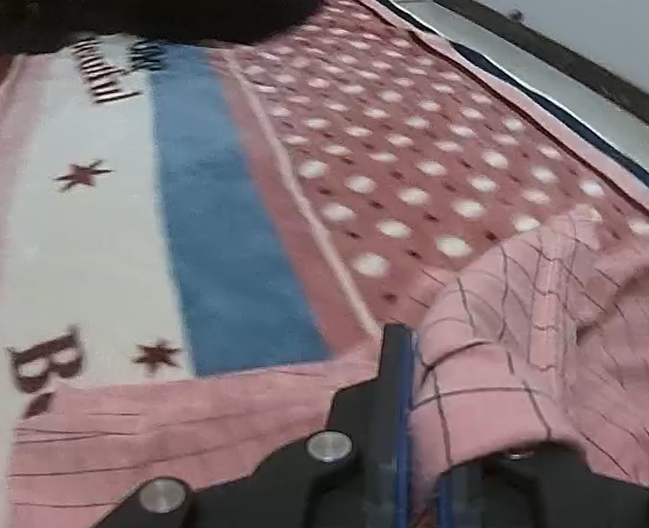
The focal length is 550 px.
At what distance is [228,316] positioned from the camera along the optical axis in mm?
333

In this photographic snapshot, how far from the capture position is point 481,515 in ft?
0.24

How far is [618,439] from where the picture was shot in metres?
0.21

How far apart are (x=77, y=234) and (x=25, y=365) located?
0.414 feet

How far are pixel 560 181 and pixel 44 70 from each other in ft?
2.19

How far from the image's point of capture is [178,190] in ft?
1.42

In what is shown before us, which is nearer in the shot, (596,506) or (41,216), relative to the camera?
(596,506)

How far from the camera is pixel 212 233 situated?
1.284 feet

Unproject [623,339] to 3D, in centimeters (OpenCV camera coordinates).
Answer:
(15.9, 4.5, 25.9)

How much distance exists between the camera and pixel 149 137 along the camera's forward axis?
0.50 m

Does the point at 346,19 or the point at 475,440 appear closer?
the point at 475,440

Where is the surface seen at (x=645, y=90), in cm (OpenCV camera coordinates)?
(109.9, -58.5, 156.4)

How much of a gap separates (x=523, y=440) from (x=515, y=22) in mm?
2363

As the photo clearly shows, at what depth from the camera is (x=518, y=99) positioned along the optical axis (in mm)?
543

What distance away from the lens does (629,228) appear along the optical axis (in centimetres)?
36.9

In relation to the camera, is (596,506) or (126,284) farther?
(126,284)

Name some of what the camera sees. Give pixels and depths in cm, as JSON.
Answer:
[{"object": "pants", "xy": [645, 310], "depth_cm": 26.8}, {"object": "bed", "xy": [404, 151], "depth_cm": 46.3}]

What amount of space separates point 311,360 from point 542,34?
2115mm
